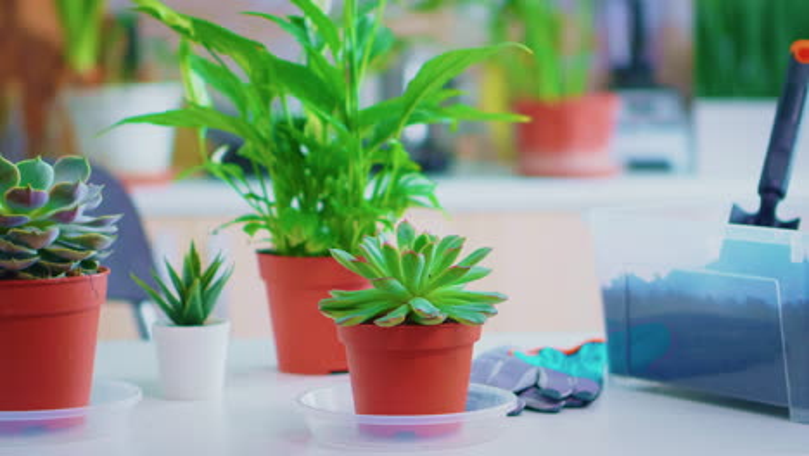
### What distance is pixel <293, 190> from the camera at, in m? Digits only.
1.857

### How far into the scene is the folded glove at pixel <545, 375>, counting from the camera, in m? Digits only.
1.709

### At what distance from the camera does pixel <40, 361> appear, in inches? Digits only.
62.3

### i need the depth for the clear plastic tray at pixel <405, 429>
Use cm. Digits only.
153.0

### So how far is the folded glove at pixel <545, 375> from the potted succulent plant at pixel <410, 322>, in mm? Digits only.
213

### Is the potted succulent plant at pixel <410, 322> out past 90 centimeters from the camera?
yes

